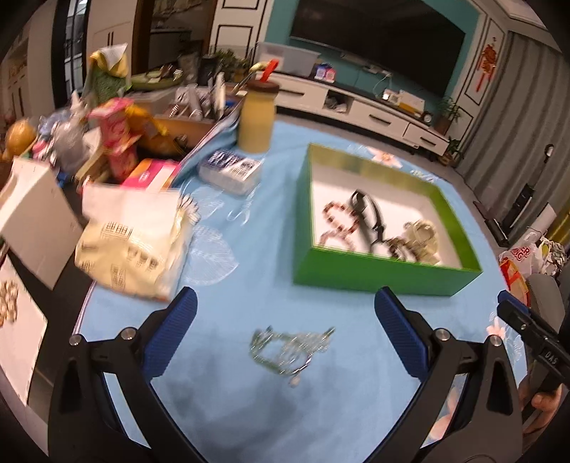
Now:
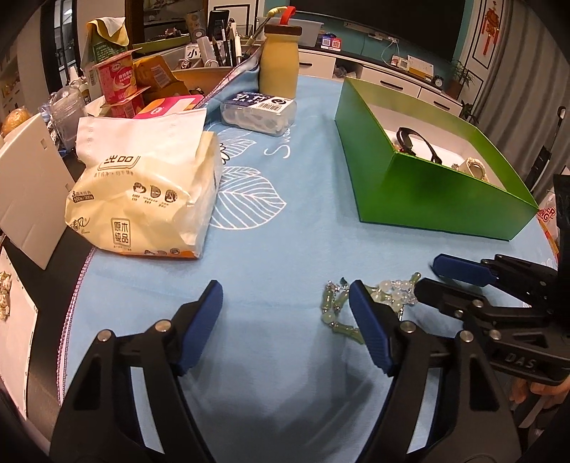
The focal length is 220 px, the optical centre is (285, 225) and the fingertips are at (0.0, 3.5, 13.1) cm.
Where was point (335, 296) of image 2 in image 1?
[261, 338]
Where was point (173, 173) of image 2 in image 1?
[155, 245]
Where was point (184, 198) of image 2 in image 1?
[163, 266]
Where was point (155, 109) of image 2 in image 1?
[143, 175]
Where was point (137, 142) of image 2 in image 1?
[128, 211]
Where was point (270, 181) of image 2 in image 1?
[229, 244]
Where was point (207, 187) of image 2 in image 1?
[179, 253]
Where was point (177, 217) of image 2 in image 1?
[158, 279]
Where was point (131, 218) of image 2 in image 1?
[126, 270]
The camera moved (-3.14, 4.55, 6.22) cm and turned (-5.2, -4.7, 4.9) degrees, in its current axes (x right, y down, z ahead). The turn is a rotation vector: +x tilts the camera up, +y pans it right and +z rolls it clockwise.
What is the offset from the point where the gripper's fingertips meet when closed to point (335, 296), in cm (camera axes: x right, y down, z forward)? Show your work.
In image 1: (261, 338)
Lens distortion: too large to triangulate
Depth by eye ~ 13.9 cm
Right of the camera ~ 3.4 cm
Down from the camera ~ 4.8 cm
Offset = (right, down, depth) - fingertips = (3.4, 4.8, 13.9) - (0.0, 3.5, 13.1) = (3.4, 1.3, 0.8) cm
If I closed now, would that point be between the fingertips? maybe
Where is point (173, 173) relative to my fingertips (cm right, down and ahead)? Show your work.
In image 1: (155, 245)
Lens distortion: too large to triangulate
Depth by eye ~ 12.4 cm
Right of the camera ~ -7.1 cm
Down from the camera ~ -3.3 cm
Offset = (right, down, depth) - fingertips = (-7.1, -3.3, 12.4) - (0.0, 3.5, 13.1) = (-7.1, -6.8, -0.7) cm
If I closed now, would that point be between the fingertips? no
